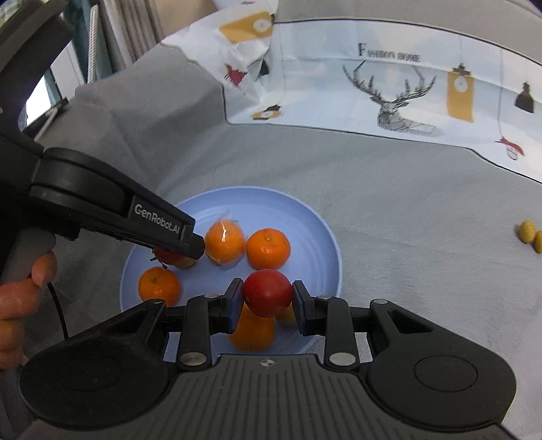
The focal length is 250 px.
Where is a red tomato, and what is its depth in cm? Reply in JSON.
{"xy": [266, 289], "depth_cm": 12.6}
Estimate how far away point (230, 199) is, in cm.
27.2
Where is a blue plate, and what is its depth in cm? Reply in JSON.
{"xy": [315, 263], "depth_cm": 21.2}
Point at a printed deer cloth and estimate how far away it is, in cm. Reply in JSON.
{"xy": [379, 78], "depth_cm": 41.1}
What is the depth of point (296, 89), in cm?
49.2
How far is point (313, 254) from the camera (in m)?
0.218
